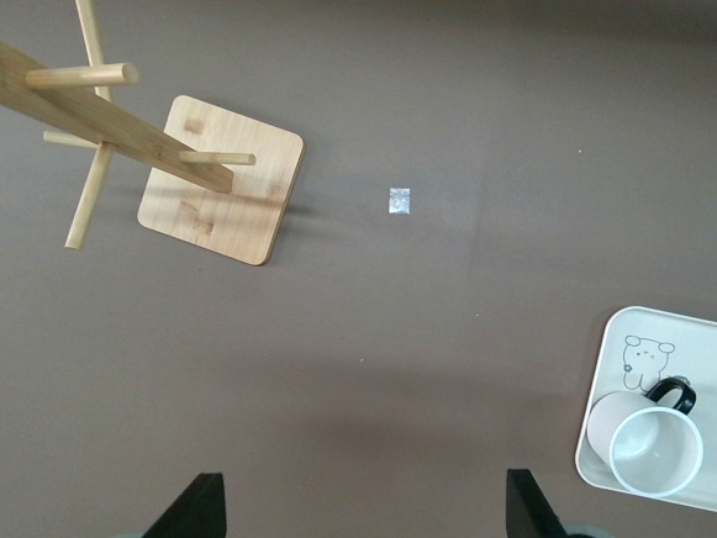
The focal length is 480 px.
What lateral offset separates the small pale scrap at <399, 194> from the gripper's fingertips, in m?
About 0.010 m to the right.
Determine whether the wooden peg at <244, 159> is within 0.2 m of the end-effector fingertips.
Nope.
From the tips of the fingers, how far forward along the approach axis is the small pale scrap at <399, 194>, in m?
It's 0.408 m.
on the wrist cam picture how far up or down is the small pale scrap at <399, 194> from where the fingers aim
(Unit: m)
Should be 0.152 m up.
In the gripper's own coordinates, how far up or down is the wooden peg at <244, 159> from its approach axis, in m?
Shift 0.164 m up.
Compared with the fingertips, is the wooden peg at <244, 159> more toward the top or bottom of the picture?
The wooden peg at <244, 159> is nearer the top of the picture than the fingertips.
